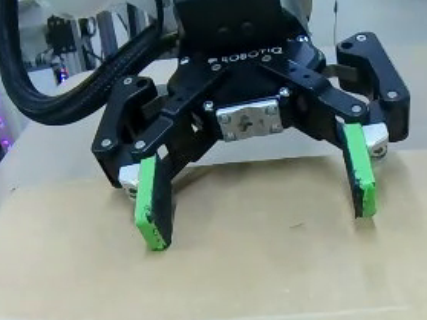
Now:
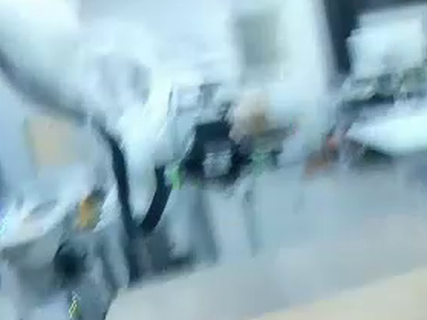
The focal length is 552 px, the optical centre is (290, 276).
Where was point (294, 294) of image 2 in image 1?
hidden
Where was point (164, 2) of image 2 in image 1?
out of view
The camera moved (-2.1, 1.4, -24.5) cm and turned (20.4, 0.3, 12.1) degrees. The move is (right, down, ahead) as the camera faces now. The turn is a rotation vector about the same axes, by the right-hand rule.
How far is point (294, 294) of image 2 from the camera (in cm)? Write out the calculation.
Same point in image 1: hidden, so can't triangulate
Estimated depth ~ 83.3 cm
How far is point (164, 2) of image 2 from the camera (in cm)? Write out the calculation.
Same point in image 1: out of view, so can't triangulate
Estimated depth ~ 443.7 cm
